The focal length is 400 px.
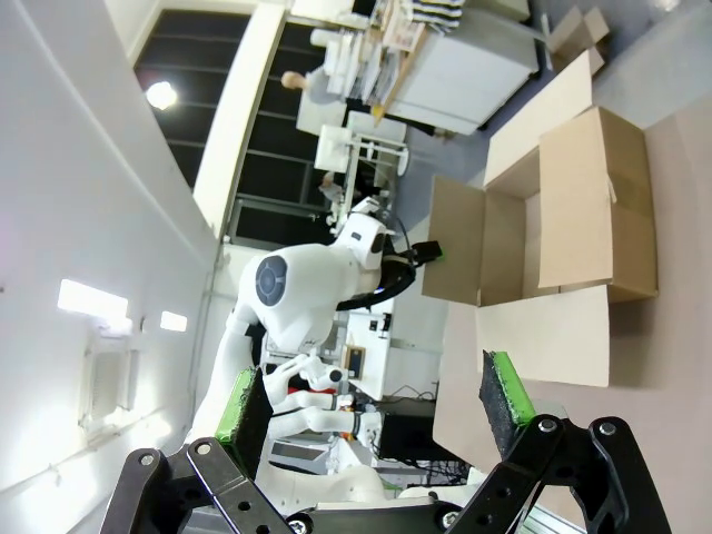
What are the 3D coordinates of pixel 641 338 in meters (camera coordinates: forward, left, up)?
(0.449, -0.378, -0.086)

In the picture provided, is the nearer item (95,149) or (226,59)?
(95,149)

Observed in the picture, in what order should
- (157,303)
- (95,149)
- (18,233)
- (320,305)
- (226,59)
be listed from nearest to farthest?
(320,305)
(18,233)
(95,149)
(157,303)
(226,59)

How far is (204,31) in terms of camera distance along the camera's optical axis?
5200mm

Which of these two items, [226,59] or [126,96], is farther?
[226,59]

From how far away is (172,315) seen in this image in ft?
13.320

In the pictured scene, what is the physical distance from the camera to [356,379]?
7.651ft

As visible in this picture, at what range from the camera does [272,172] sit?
18.070ft

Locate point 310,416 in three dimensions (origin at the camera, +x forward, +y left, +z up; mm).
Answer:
(2011, 263, -739)

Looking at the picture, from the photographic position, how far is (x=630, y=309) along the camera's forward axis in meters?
0.480

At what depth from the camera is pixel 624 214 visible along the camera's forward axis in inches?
17.29

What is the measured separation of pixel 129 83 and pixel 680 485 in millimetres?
3092

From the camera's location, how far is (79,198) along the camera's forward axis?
6.460ft

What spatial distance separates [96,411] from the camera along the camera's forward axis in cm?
244.8

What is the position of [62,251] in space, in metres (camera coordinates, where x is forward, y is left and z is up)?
(1.894, 1.733, 0.134)

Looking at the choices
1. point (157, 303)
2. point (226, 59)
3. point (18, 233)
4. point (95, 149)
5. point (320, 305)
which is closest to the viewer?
point (320, 305)

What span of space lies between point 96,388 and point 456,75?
3.192m

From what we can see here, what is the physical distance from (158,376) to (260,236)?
2.457 meters

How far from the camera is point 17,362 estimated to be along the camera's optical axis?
1.502 m

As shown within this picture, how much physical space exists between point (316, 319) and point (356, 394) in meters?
1.853

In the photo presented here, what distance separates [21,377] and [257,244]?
13.370ft

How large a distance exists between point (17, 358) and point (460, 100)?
293.2 centimetres

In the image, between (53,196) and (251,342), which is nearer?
(251,342)
